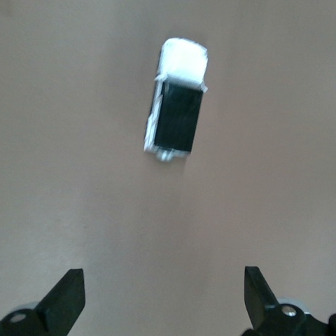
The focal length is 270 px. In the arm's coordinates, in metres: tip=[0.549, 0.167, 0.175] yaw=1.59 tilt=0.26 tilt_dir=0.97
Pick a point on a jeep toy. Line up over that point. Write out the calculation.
Jeep toy: at (177, 106)
Going straight down, the gripper lands at: (143, 187)
Gap right in the picture ≈ 0.042 m
Gap up in the picture ≈ 0.098 m
Picture right, in the arm's axes = (cos(yaw), sin(yaw)) = (cos(1.59), sin(1.59)) = (-0.019, 1.000)
Picture up, in the arm's axes = (-sin(yaw), cos(yaw)) = (-1.000, -0.019)
Move = gap right · picture right + gap up · picture up = 0.042 · (-0.019, 1.000) + 0.098 · (-1.000, -0.019) = (-0.099, 0.040) m
Target = tip + move = (0.549, 0.167) + (-0.099, 0.040) = (0.450, 0.207) m
Length of the move = √((-0.099)² + 0.040²) = 0.107 m
Lined up before the move (within 0.02 m)? 0.107 ≥ 0.02, so no
